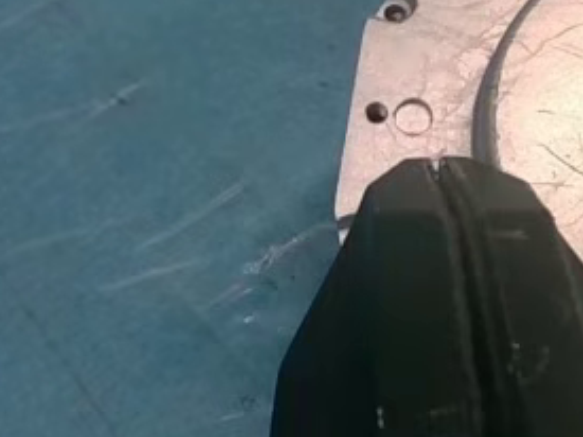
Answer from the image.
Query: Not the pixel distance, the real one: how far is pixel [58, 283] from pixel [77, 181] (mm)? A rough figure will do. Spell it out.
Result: Twenty-one millimetres.
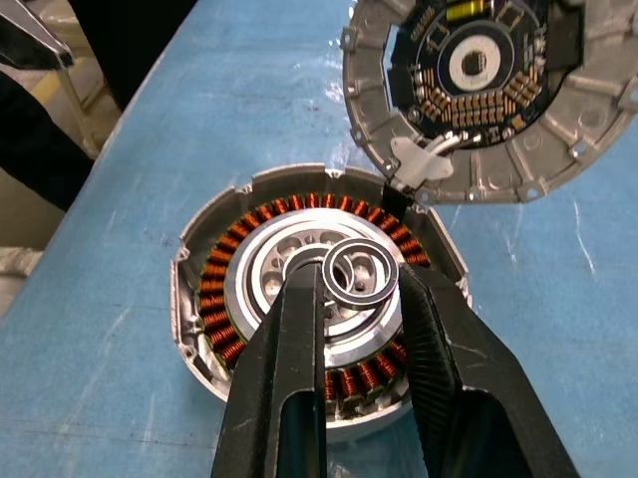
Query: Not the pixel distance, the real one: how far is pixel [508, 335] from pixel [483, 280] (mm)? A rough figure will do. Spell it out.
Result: Twenty-five millimetres.
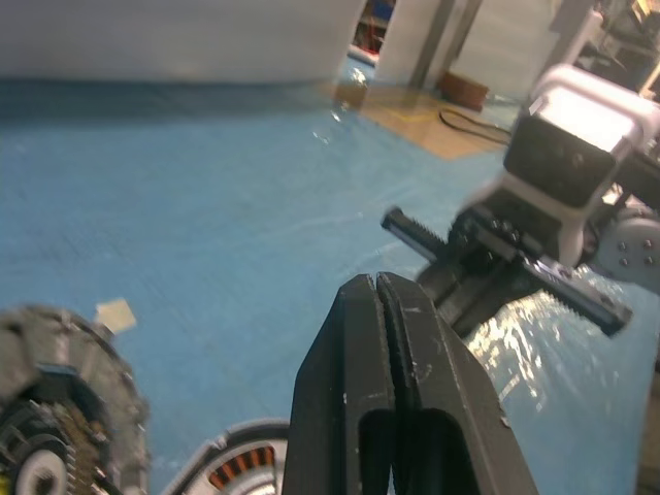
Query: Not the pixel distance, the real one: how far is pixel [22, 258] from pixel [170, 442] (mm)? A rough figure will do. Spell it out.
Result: One hundred seventy-six millimetres.
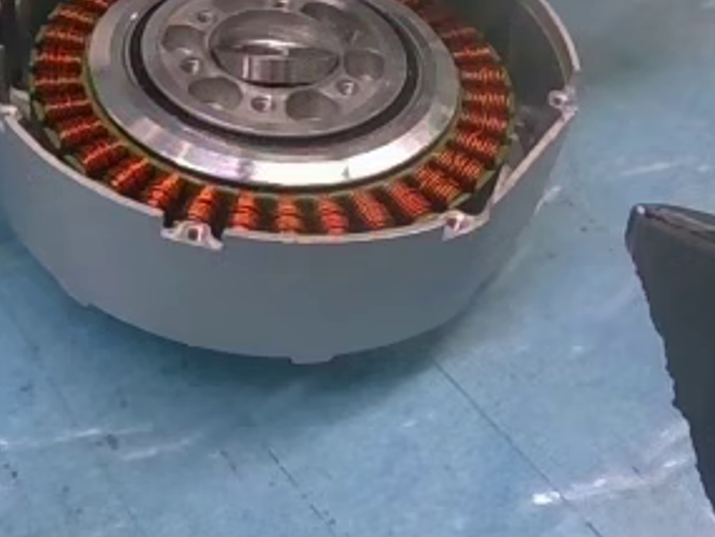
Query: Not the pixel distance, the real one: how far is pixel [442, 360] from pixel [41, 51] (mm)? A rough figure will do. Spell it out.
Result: Eighty-two millimetres.
